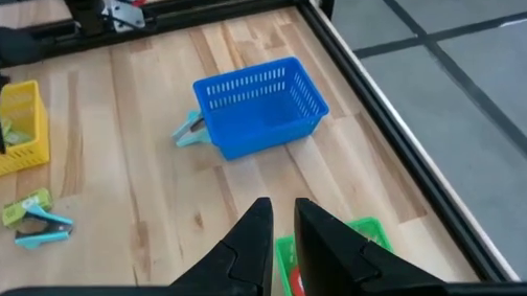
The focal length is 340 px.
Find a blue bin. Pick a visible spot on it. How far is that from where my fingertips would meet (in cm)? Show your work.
Where the fingertips would meet: at (291, 216), depth ≈ 10.9 cm
Blue bin: at (261, 105), depth ≈ 51.5 cm
Ahead = object depth - fingertip depth = 51.5 - 10.9 = 40.6 cm
Right of the fingertips ≈ -0.5 cm
Down from the fingertips ≈ -10.0 cm
Distance = √(ahead² + right² + down²) = √(40.6² + (-0.5)² + (-10.0)²) = 41.8 cm
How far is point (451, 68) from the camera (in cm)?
186.3
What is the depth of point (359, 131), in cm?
49.1
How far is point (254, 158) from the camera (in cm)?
46.5
